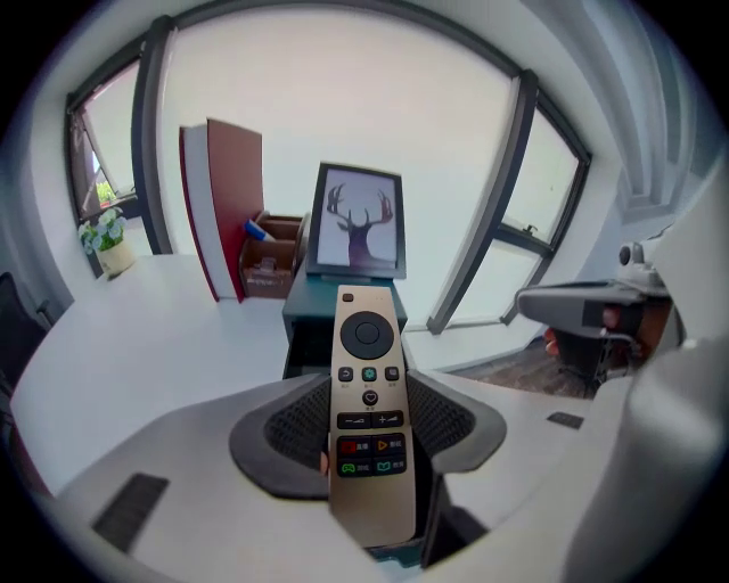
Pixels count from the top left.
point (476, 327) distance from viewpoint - 53.5 inches
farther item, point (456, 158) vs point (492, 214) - Point (492, 214)
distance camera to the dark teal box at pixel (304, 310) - 7.5 inches
